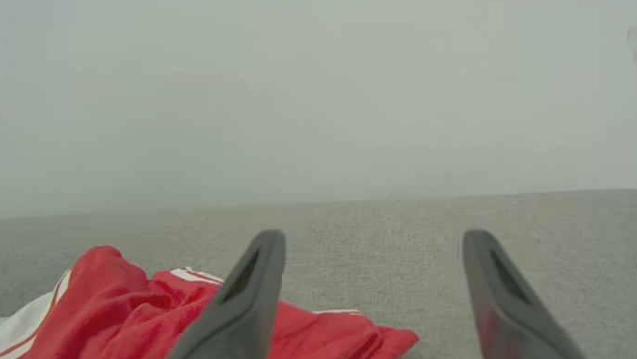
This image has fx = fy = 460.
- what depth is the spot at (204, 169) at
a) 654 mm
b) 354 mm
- a
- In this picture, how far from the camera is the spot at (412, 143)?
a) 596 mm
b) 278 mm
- a
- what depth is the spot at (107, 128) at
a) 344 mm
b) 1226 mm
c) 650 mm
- c
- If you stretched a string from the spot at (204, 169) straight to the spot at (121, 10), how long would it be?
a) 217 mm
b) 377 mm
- a
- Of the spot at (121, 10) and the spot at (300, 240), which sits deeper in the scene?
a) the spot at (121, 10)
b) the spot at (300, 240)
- a
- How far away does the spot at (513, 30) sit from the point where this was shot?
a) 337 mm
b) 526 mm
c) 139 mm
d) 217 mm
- b
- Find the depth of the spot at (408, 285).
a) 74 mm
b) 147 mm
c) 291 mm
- c
